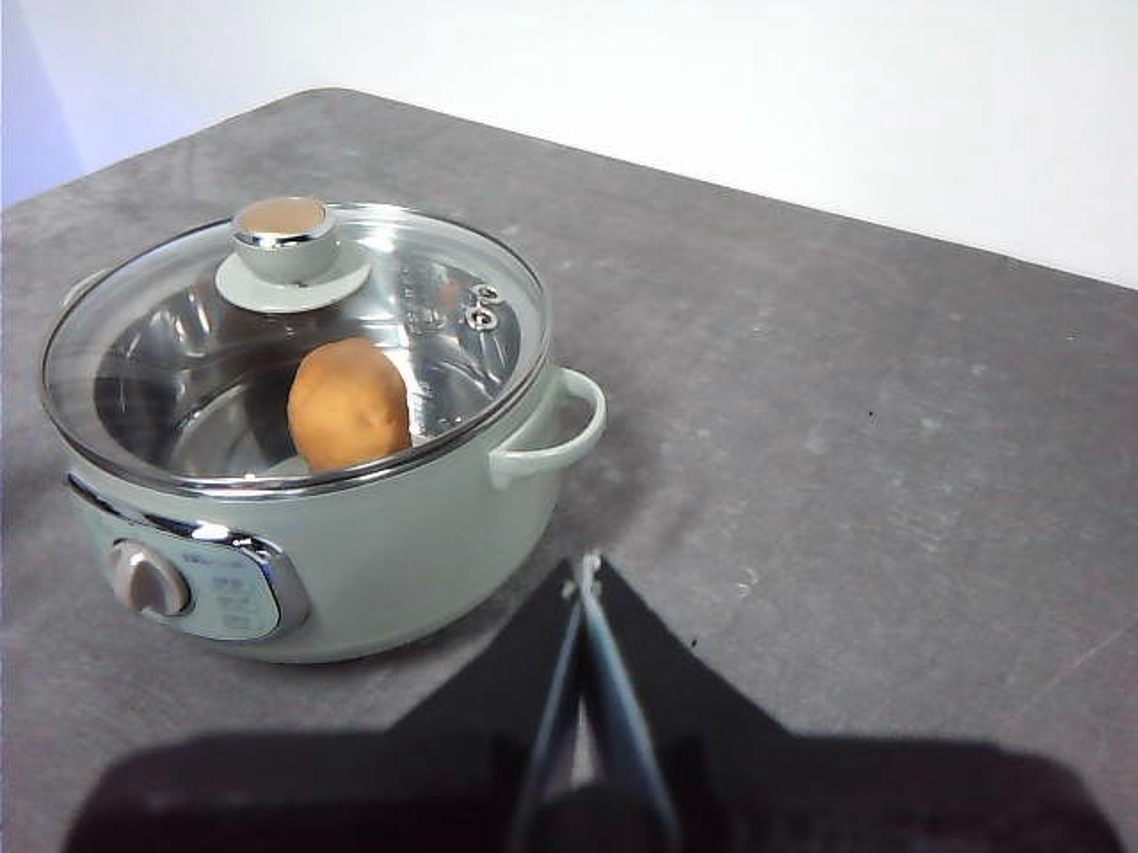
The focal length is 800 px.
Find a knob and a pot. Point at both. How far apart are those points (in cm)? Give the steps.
Knob: at (148, 581), depth: about 33.8 cm
Pot: at (271, 558), depth: about 33.2 cm
Offset across the image: about 5.5 cm
Depth offset = 33.8 - 33.2 = 0.6 cm
Total distance = sqrt(offset across the image^2 + depth offset^2) = sqrt(5.5^2 + 0.6^2) = 5.5 cm
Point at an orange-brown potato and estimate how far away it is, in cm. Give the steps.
Position in the image: (349, 391)
Edges: (289, 417), (404, 388)
Apparent size = sqrt((404 - 289)^2 + (417 - 388)^2) = 119 px
Actual size: about 6.0 cm
Depth = focal length * actual size / apparent size = 800 * 6.0 / 119 = 40.3 cm
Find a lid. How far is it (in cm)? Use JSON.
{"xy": [171, 359], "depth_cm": 44.3}
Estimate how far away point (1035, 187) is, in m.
0.701
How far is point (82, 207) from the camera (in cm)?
77.7
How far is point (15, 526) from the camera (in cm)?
47.2
